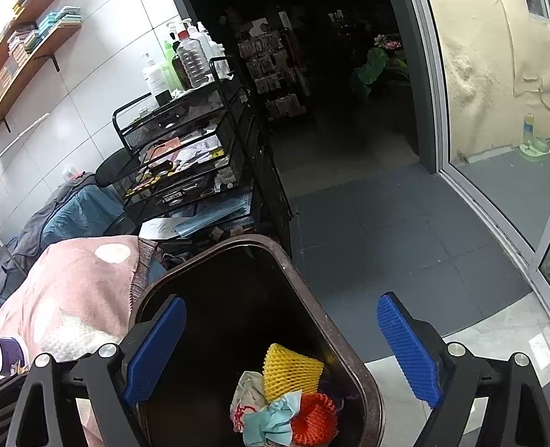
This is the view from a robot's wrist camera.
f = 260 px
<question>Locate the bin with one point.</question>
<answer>(307, 296)</answer>
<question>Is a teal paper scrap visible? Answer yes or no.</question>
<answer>Yes.</answer>
